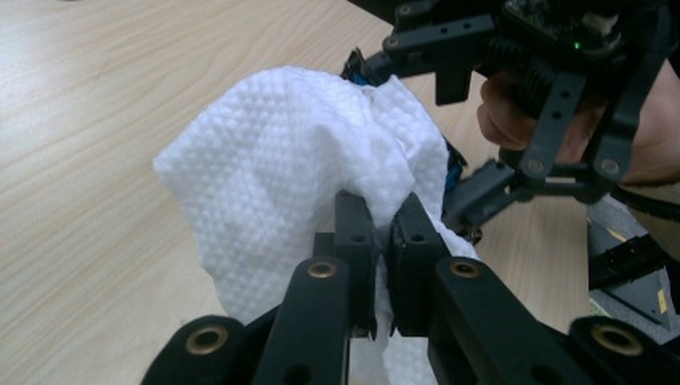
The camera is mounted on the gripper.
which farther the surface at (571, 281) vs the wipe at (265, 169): the surface at (571, 281)
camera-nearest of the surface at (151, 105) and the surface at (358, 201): the surface at (358, 201)
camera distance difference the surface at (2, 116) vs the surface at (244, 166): 10.9 centimetres
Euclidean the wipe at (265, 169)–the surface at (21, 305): 15.2 centimetres
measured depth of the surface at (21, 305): 16.2 centimetres
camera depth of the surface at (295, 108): 10.0 centimetres
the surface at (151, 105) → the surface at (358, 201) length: 22.9 centimetres
